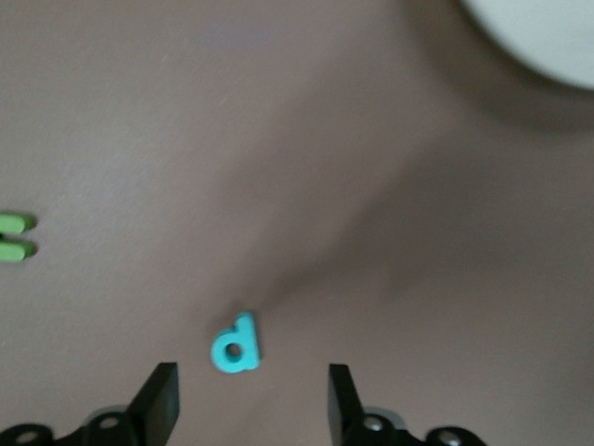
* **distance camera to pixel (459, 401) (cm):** 24.9
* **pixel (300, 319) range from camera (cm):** 23.1
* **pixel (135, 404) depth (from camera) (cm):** 12.2
